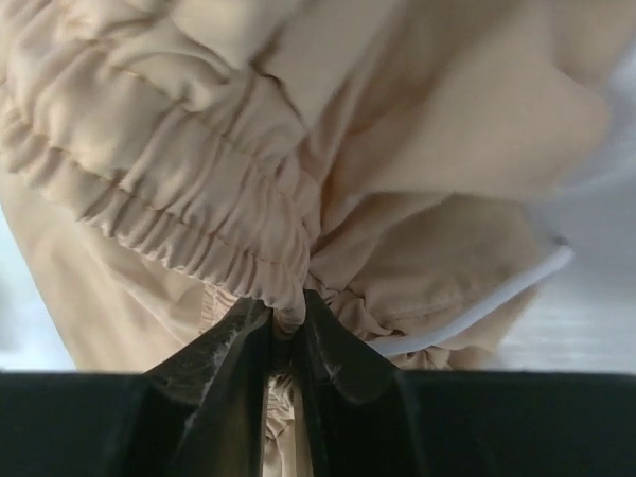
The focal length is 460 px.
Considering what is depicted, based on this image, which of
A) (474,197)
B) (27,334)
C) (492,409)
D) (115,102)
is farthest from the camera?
(27,334)

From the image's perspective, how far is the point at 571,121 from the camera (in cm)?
13.2

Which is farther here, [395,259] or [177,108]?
[395,259]

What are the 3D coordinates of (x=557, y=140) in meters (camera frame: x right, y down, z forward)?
(0.069, -0.028, 0.135)

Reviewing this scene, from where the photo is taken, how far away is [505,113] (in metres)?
0.136

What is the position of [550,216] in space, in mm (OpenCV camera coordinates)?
(72, -7, 147)

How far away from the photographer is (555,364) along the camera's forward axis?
164mm

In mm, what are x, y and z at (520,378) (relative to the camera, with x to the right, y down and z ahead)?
(15, 10, 35)

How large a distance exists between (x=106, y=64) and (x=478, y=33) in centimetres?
10.0

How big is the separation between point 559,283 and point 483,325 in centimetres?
2.9

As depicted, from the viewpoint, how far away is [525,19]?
0.128 meters

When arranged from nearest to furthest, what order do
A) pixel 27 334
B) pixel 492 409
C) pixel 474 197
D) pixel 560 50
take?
pixel 492 409 → pixel 560 50 → pixel 474 197 → pixel 27 334

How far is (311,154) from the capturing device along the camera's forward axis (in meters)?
0.134

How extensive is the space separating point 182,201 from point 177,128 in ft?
0.053

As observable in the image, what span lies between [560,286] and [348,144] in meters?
0.083

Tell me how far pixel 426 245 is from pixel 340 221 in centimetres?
3.1

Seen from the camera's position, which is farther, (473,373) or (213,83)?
(213,83)

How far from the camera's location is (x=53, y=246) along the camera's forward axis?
0.972 feet

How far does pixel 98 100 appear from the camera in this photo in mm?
96

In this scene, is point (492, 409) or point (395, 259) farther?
point (395, 259)

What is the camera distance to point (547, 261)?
152 millimetres

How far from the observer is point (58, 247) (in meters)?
0.295
